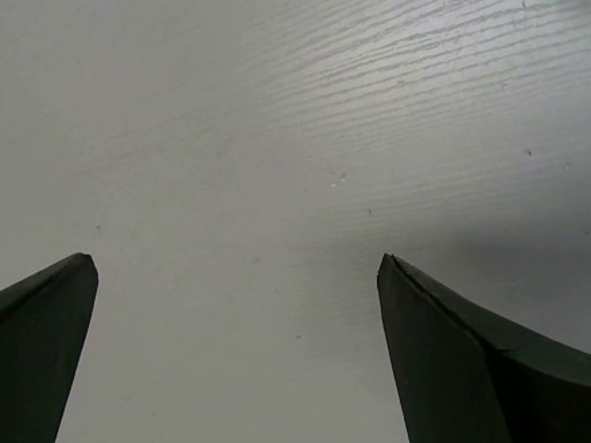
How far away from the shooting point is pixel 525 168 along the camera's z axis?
25.0 cm

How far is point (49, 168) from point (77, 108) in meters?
0.06

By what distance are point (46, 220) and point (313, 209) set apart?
22.1 centimetres

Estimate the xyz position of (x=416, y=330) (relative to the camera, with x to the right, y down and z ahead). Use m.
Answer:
(0.026, 0.024, 0.119)

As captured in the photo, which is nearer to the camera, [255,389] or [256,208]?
[256,208]

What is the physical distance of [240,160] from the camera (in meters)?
0.31

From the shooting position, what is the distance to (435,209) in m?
0.27

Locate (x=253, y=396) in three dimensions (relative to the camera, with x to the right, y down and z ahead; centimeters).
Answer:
(-2.8, 11.4, 34.5)

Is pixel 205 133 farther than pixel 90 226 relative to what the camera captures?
No

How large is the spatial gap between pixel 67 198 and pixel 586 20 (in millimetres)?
333

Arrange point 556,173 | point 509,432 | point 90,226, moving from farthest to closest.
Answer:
point 90,226
point 556,173
point 509,432

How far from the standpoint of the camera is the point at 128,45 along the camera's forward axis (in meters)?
0.33

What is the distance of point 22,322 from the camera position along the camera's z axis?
3.95 inches

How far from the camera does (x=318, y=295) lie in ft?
1.01

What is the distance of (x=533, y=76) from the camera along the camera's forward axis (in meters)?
0.24

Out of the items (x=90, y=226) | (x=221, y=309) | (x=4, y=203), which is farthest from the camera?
(x=4, y=203)

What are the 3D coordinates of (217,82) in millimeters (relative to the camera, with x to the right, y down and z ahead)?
(-46, -81, 305)

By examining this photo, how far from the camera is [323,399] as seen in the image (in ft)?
1.06

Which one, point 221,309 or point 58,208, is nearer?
point 221,309

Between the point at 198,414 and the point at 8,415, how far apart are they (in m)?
0.29

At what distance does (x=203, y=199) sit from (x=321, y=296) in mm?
94

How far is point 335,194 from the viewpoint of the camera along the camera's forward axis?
0.29 metres

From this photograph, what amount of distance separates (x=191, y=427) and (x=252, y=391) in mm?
66
